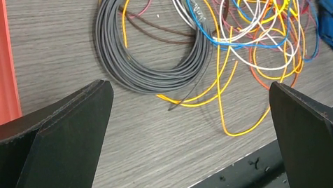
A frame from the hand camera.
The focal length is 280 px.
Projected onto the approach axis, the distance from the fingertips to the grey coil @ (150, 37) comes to 105 mm.
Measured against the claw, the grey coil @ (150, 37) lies left.
